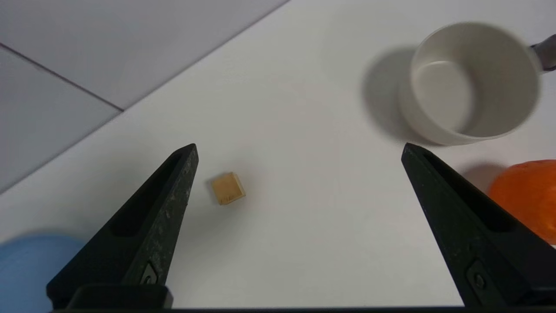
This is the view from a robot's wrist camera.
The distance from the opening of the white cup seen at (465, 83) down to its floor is 5.8 cm.
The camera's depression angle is 78°.
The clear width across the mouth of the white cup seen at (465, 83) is 10.3 cm.
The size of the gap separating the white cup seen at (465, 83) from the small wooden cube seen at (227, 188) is 17.9 cm.
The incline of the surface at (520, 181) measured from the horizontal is 75°.
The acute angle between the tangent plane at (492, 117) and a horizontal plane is 76°.
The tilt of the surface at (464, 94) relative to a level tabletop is 3°.
